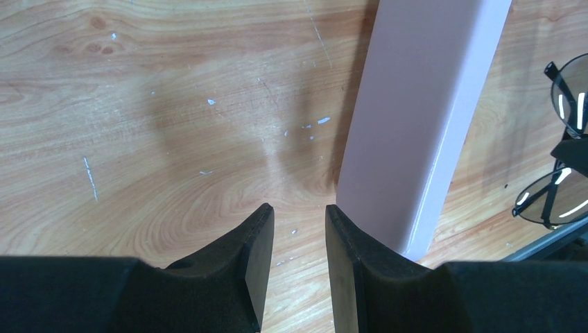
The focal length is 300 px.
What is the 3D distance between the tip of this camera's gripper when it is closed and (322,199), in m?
0.06

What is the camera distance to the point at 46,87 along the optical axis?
130 millimetres

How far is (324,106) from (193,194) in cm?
9.5

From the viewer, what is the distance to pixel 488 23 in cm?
11.2

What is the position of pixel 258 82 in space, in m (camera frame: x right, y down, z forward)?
(-0.023, -0.049, 0.167)

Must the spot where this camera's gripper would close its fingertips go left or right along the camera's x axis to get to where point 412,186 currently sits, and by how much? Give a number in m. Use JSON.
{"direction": "right", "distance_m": 0.050}

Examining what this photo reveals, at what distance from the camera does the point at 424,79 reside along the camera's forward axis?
0.421 feet

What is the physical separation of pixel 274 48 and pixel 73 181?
0.403ft

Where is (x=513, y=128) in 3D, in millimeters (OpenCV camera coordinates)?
(200, -38, 276)

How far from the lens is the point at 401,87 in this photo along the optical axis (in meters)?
0.14

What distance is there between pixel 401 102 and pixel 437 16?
37 mm

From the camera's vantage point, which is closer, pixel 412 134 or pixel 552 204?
pixel 412 134

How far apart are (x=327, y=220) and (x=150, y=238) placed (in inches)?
4.20

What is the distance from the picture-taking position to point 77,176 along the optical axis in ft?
0.48

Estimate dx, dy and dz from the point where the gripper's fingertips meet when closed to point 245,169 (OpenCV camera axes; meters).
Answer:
(-0.032, -0.018, 0.031)

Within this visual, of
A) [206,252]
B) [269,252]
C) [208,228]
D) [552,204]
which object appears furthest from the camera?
[552,204]

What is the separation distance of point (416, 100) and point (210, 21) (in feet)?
0.35

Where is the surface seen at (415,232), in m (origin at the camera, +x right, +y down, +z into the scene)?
(0.051, 0.028, 0.131)

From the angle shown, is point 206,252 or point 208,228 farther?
point 208,228

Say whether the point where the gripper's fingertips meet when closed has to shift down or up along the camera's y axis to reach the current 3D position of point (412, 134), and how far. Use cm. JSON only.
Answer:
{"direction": "up", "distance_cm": 3.4}

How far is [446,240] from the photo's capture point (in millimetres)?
286

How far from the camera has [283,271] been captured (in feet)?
0.71

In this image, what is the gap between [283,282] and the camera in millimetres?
219

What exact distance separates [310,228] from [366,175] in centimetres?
7.5

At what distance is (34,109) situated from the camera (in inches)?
5.13

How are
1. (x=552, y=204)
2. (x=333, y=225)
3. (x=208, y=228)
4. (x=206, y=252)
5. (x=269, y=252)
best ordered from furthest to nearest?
(x=552, y=204), (x=208, y=228), (x=269, y=252), (x=333, y=225), (x=206, y=252)
